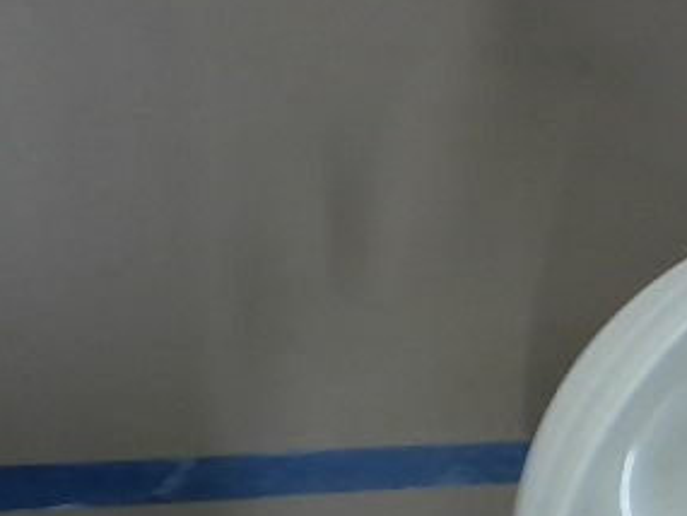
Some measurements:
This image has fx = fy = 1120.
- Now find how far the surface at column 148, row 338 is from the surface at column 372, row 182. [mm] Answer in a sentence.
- The surface at column 372, row 182 and the surface at column 148, row 338 are 56 mm apart.
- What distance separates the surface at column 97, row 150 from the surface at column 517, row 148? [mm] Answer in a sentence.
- The vector from the surface at column 97, row 150 to the surface at column 517, row 148 has a length of 86 mm.
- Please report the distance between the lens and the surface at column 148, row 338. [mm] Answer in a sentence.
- Along the camera's viewing axis, the surface at column 148, row 338 is 232 mm out.
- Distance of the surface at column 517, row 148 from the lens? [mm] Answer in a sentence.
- The surface at column 517, row 148 is at a depth of 235 mm.
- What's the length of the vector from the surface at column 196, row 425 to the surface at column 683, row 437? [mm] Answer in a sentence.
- The estimated distance from the surface at column 683, row 437 to the surface at column 196, row 425 is 110 mm.
